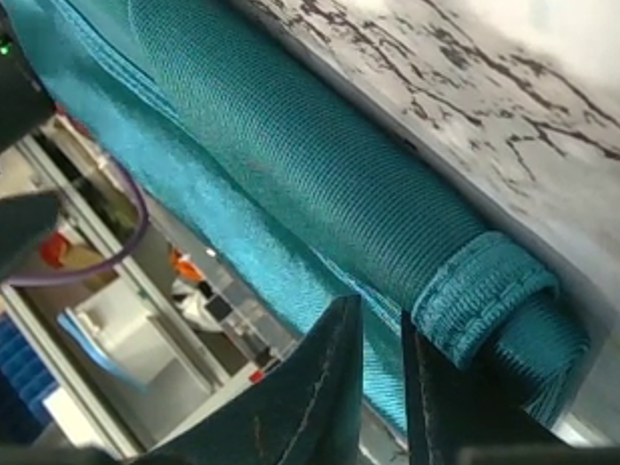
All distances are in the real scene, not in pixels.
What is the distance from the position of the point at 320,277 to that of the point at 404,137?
0.224ft

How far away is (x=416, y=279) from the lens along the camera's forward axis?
10.0 cm

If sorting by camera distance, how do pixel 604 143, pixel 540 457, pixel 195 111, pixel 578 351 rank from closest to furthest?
pixel 540 457 < pixel 604 143 < pixel 578 351 < pixel 195 111

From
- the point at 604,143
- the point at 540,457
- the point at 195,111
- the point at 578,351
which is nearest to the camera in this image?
the point at 540,457

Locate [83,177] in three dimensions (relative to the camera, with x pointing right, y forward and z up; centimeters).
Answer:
(-76.4, 280.9, 19.1)

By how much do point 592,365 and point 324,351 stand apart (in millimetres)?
38

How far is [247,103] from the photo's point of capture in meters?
0.111

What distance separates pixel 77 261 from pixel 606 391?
2.778m

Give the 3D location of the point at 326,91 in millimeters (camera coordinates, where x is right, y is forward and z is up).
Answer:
(2, 109, 20)

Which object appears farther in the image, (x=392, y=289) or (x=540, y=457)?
(x=392, y=289)

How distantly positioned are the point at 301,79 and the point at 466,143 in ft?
0.106

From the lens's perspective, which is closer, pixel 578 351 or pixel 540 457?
pixel 540 457

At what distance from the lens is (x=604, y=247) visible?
0.076 metres

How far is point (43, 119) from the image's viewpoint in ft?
1.842

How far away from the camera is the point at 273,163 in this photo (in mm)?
111

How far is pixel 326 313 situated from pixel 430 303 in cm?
3.8

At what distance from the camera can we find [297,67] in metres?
0.112

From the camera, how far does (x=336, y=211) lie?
0.106m

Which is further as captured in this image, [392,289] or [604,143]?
[392,289]

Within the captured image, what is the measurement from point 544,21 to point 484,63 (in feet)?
0.042

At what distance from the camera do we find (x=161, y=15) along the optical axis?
0.119m

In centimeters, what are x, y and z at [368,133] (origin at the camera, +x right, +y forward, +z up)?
(0.8, 10.5, 1.3)

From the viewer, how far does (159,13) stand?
119 millimetres
